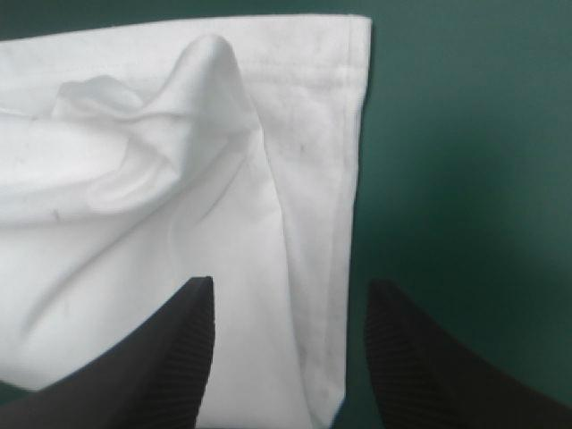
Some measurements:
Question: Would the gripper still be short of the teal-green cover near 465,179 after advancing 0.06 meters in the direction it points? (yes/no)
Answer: no

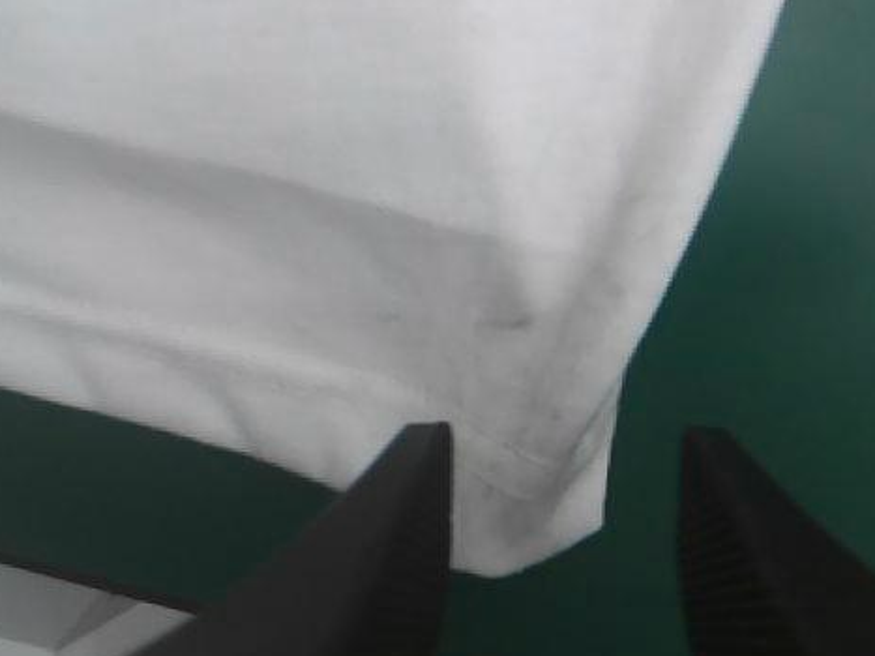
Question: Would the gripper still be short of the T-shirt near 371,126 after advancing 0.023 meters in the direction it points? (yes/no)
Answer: yes

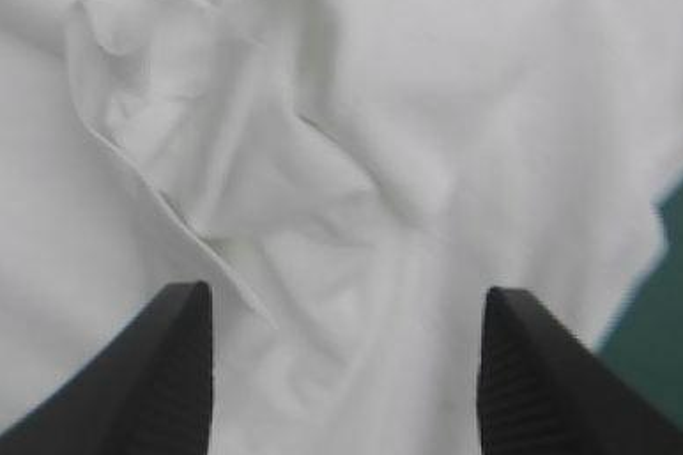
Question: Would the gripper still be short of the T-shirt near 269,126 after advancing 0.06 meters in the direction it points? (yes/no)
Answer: yes

